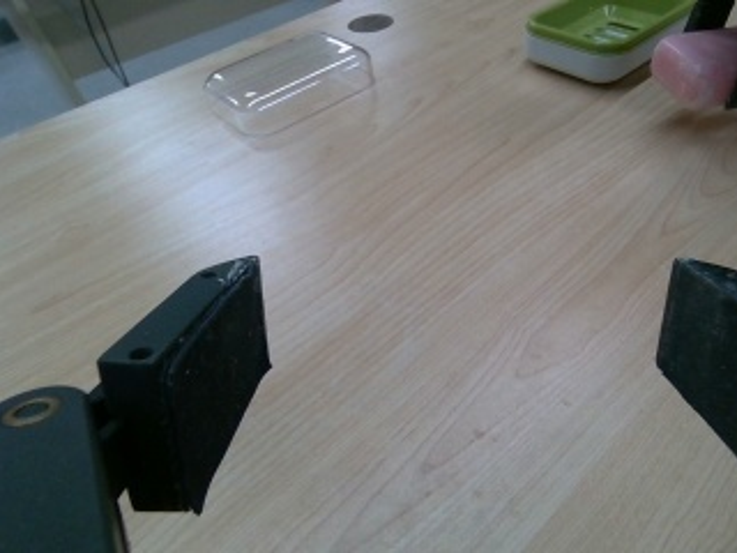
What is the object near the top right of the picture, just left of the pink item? A green and white soap dish
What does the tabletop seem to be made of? It seems to be made of wood or a wood-look laminate.
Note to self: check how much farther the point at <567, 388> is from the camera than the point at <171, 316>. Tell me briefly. Just about 14.2 centimeters.
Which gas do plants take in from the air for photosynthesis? Carbon dioxide
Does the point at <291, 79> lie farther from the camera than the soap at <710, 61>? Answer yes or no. yes
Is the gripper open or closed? Open
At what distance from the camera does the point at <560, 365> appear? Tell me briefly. That's 22.9 centimeters.
